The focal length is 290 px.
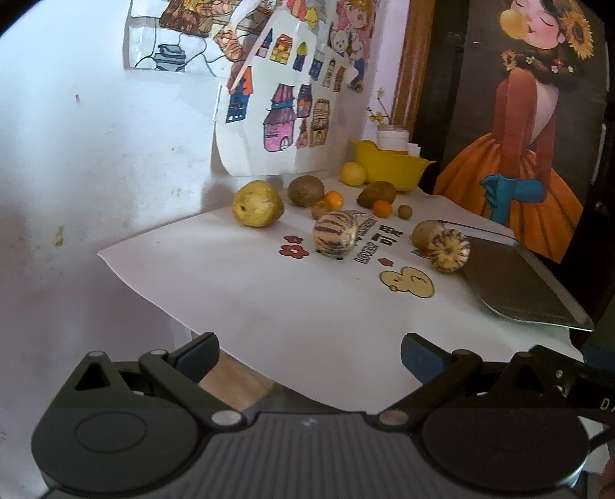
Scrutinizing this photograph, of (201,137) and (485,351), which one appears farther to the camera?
(201,137)

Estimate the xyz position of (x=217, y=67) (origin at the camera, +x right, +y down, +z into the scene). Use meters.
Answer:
(-0.109, -0.234, 0.264)

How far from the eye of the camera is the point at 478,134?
791mm

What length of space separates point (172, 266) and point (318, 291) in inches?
5.21

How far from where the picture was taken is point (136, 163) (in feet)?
0.78

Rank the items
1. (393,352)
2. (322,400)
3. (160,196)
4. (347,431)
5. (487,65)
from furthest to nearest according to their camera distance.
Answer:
(487,65), (160,196), (393,352), (322,400), (347,431)

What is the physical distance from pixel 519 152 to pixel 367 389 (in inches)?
40.21

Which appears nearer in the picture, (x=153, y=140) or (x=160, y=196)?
(x=153, y=140)

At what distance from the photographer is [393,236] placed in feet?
1.32

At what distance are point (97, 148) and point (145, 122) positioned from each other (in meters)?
0.06

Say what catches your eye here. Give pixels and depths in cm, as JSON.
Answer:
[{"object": "white printed tablecloth", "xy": [269, 299], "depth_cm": 22.5}, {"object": "yellow-green guava", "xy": [256, 204], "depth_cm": 31.0}, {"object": "lemon", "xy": [353, 174], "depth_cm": 62.3}]

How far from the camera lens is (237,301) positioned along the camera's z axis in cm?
21.6

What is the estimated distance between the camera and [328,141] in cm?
58.2

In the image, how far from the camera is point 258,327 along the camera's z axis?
0.20 metres

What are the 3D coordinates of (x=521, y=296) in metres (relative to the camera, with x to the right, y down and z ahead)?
(0.281, 0.041, 0.303)

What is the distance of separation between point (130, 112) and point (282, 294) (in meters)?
0.23

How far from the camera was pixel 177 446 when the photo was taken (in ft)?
0.15

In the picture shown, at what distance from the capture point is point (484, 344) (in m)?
0.21
